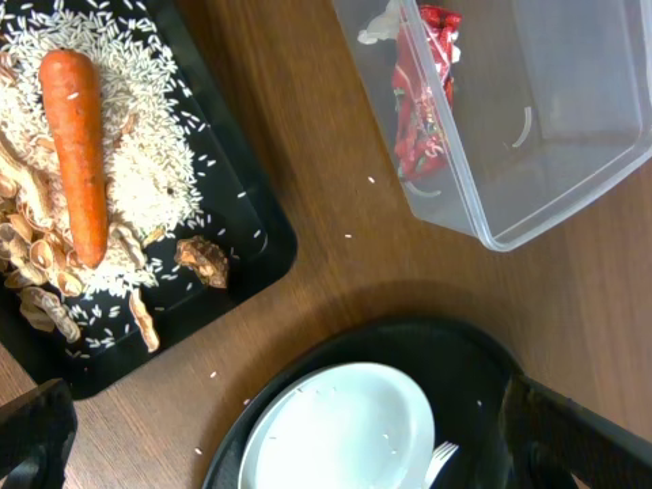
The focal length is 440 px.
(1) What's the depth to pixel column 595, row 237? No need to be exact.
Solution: Approximately 49 cm.
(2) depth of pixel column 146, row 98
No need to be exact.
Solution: Approximately 28 cm.
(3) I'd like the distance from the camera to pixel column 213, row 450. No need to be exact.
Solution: Approximately 35 cm.
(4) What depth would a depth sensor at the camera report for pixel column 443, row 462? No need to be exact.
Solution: Approximately 44 cm.
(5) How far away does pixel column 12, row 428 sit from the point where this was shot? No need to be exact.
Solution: Approximately 7 cm.
